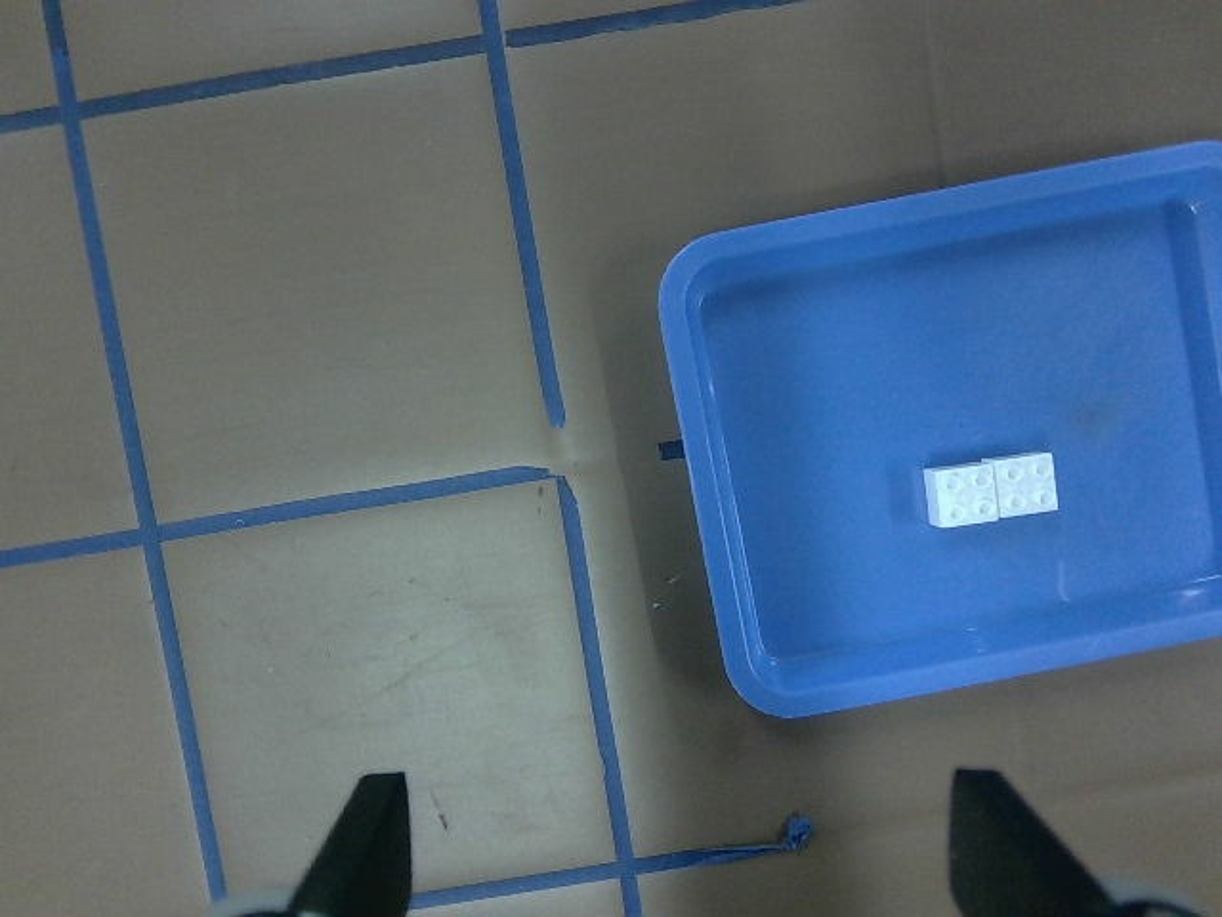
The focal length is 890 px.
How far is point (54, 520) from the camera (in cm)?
51.0
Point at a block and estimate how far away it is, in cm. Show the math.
Location: (961, 491)
Endpoints: (926, 499), (994, 492)
Apparent span = sqrt((994 - 926)^2 + (499 - 492)^2) = 68 px
Physical span ≈ 3.7 cm
Depth = focal length * physical span / apparent span = 890 * 3.7 / 68 = 48.4 cm
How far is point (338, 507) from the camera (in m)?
0.512
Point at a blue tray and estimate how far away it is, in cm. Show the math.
Location: (854, 348)
Endpoints: (933, 193), (1023, 672)
Apparent span = sqrt((1023 - 933)^2 + (672 - 193)^2) = 487 px
Physical span ≈ 26.6 cm
Depth = focal length * physical span / apparent span = 890 * 26.6 / 487 = 48.6 cm
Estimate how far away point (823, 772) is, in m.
0.523
